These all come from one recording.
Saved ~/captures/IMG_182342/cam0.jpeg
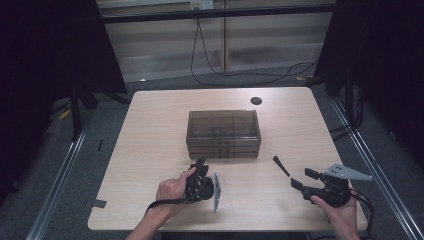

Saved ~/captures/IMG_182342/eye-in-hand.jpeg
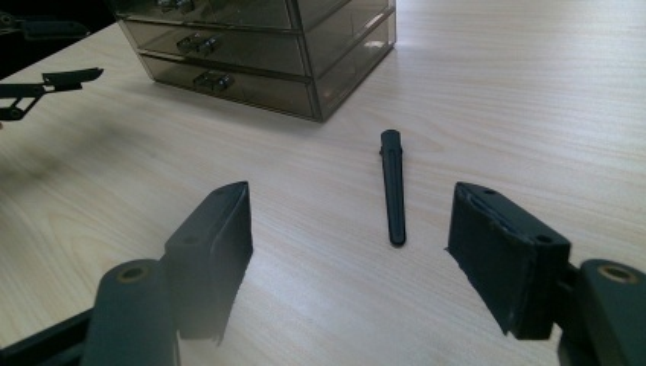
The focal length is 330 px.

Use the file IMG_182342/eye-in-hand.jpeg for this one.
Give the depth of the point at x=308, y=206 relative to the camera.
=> approximately 201 mm
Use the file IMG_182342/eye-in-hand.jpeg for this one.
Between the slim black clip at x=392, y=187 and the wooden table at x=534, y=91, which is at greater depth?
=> the wooden table
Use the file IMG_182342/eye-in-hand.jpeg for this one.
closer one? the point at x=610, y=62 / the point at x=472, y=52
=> the point at x=610, y=62
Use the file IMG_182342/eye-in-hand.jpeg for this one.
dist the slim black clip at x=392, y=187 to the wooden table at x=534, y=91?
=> approximately 135 mm
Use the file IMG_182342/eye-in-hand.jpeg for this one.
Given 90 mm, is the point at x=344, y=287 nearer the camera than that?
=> no
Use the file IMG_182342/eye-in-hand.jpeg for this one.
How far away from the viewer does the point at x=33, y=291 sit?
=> approximately 195 mm
